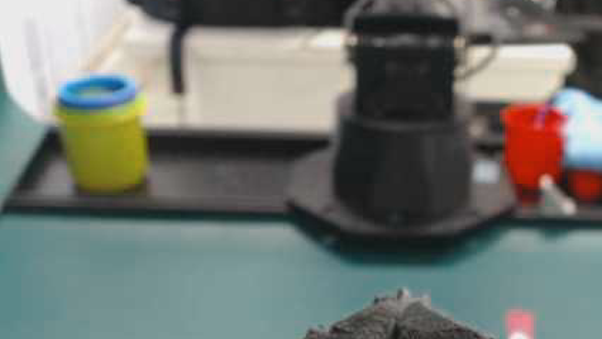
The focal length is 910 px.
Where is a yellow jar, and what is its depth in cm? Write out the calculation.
Position in the image: (103, 130)
Edge pixels: (99, 76), (105, 194)
Apparent size = √((105 − 99)² + (194 − 76)²) = 118 px
Physical size ≈ 11.4 cm
Distance from the camera = focal length × physical size / apparent size = 910 × 11.4 / 118 = 87.9 cm
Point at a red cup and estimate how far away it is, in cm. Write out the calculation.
Position in the image: (531, 143)
Edge pixels: (504, 152), (561, 152)
Apparent size = 561 − 504 = 57 px
Physical size ≈ 5.7 cm
Distance from the camera = focal length × physical size / apparent size = 910 × 5.7 / 57 = 91.0 cm
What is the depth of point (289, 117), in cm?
134.5
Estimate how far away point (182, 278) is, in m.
0.72
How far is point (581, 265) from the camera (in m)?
0.75
